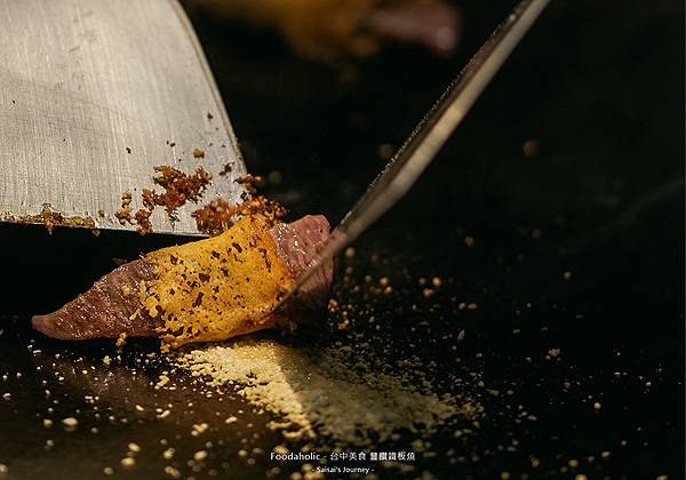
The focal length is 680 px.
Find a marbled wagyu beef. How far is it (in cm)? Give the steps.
Pixel: (205, 288)
Edge pixels: (36, 327), (330, 263)
Apparent span = √((330 - 36)² + (327 - 263)²) = 301 px
Physical span ≈ 8.0 cm
Depth = focal length × physical span / apparent span = 680 × 8.0 / 301 = 18.1 cm
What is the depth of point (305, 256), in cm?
19.5
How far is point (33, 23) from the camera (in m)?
0.191
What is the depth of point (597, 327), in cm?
20.2
